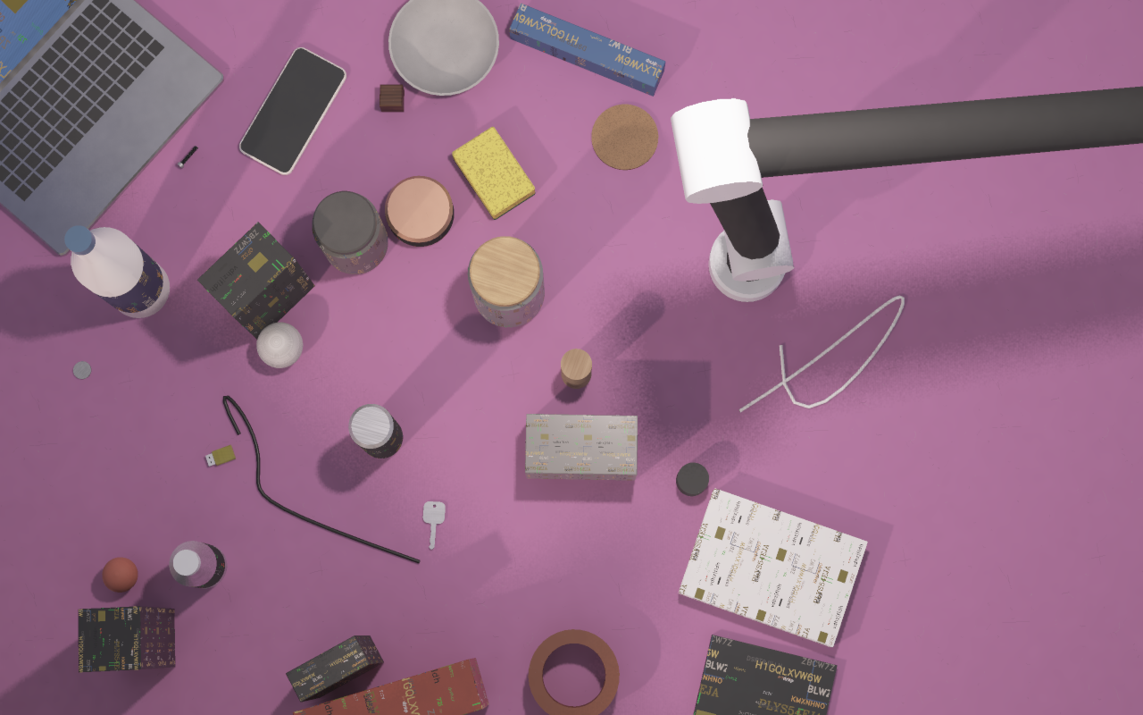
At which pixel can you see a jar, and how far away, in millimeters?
(506, 281), 2254 millimeters

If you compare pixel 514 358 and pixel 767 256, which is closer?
pixel 767 256

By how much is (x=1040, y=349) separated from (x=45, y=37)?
4.319ft

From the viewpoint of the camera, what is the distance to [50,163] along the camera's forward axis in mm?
2417

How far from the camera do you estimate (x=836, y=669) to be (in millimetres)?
2327

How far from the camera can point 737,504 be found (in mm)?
2339

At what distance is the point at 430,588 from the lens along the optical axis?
7.718 feet

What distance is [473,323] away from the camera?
94.49 inches

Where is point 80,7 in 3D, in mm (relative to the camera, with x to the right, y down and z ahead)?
(-627, -446, 2448)

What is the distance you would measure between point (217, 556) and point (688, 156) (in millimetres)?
864

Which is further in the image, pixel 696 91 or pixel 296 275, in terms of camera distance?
pixel 696 91

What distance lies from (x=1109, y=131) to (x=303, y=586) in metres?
1.104

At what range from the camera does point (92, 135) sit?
7.951 ft

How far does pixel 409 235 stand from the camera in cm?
238.1

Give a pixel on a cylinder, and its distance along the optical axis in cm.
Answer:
(576, 368), 230.6 cm

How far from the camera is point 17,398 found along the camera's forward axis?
7.833 feet

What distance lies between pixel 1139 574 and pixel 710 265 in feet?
2.128

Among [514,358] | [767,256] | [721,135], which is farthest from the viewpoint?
[514,358]

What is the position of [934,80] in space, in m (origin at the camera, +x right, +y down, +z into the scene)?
(0.463, -0.352, 2.444)
